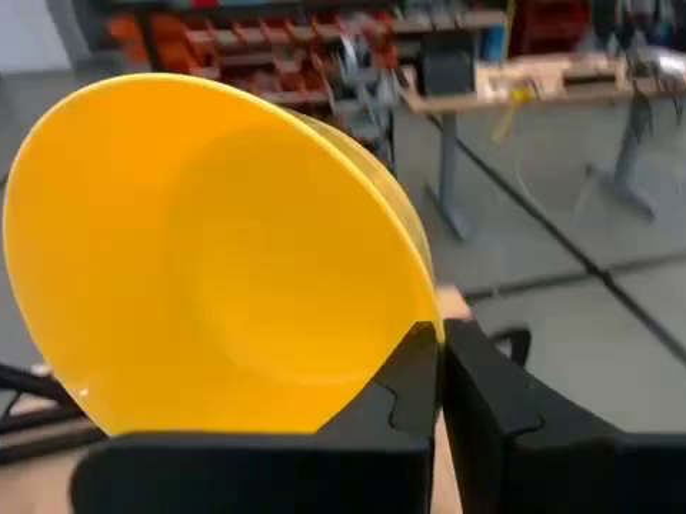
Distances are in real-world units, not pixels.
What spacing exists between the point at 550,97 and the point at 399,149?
155.4 cm

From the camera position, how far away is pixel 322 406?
148 millimetres

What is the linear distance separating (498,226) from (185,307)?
255.8 centimetres

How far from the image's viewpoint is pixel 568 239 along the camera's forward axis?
2.37 meters

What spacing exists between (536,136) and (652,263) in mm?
1656

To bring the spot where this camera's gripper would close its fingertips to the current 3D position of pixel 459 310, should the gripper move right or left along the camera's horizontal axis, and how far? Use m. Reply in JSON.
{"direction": "right", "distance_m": 0.187}

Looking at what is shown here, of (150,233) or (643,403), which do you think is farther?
(643,403)

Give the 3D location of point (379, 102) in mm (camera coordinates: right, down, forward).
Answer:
(175, -723, 2136)

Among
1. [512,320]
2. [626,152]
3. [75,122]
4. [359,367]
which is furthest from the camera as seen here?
[626,152]

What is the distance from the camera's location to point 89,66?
190.04 inches

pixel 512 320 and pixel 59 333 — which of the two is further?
pixel 512 320

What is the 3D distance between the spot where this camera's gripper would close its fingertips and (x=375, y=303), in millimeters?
37

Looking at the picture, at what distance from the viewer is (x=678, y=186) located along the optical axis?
2.65 metres

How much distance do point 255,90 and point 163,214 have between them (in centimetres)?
218.3

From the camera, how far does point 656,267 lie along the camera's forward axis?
2.09 metres

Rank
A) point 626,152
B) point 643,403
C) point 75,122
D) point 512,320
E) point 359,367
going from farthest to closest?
1. point 626,152
2. point 512,320
3. point 643,403
4. point 359,367
5. point 75,122

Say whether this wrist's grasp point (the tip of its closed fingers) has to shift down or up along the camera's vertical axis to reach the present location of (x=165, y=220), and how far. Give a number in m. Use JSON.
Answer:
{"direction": "up", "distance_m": 0.030}

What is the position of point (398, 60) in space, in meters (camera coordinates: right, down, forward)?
(0.272, -0.955, 2.214)

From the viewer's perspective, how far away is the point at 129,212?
146 mm

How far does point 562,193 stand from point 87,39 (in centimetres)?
466.0

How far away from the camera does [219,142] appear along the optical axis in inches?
5.38

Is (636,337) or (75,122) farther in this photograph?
(636,337)

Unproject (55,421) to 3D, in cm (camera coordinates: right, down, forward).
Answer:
(-40.8, 23.6, 69.3)

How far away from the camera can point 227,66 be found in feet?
6.91

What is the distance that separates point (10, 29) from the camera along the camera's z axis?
458.1 centimetres

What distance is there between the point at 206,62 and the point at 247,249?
2233 mm

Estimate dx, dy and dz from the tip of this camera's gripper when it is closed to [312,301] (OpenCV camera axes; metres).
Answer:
(-0.031, -0.004, 0.047)
